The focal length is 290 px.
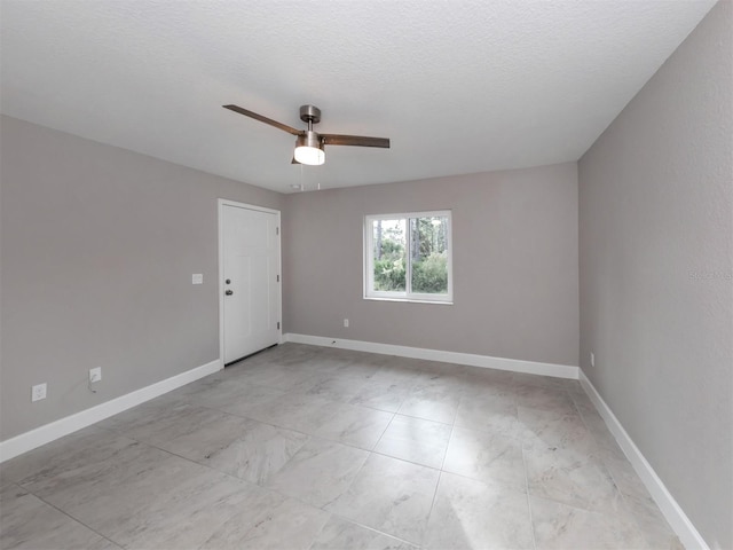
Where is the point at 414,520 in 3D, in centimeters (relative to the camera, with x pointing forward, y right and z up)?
(155, 25, -130)

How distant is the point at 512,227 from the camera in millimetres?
3475

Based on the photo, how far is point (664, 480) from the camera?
1.57 metres

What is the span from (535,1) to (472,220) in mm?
2576

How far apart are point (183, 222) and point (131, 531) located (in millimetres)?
2718

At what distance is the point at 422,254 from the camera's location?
13.3 ft

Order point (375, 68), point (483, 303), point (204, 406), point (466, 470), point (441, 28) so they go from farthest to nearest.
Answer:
point (483, 303)
point (204, 406)
point (466, 470)
point (375, 68)
point (441, 28)

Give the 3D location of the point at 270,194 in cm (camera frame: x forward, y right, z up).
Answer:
(446, -146, 123)

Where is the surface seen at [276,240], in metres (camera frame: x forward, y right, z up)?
(4.61, -1.41, 0.55)

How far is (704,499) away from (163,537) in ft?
8.28

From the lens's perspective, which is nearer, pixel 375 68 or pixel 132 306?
pixel 375 68

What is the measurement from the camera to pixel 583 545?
1.39 metres

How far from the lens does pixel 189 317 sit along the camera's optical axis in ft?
11.0

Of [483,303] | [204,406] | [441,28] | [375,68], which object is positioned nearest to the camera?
[441,28]

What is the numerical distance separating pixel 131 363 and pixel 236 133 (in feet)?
7.78

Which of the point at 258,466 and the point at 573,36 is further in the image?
the point at 258,466

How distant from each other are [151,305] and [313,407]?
1.94 metres

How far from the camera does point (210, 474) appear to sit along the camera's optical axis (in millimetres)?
1898

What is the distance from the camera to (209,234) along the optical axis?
140 inches

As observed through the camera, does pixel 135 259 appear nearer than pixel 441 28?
No

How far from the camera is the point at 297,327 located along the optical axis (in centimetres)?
477

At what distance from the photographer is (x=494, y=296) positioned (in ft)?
11.8

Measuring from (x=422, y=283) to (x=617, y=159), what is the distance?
2383 millimetres
